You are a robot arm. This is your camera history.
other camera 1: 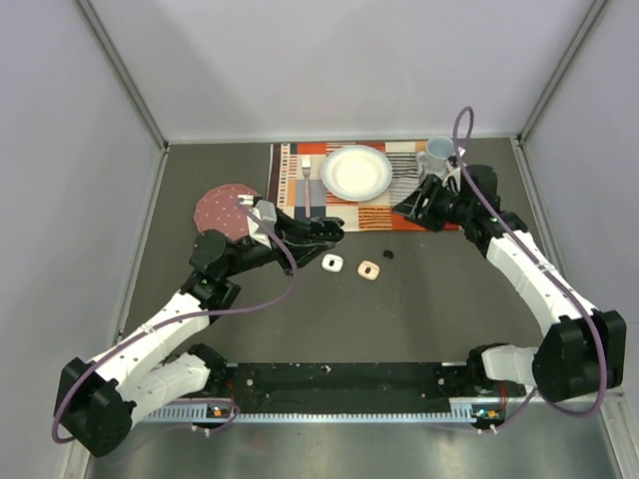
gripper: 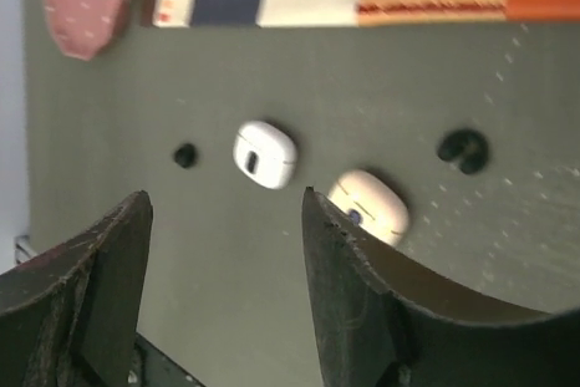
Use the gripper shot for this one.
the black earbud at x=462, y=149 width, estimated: 27 mm
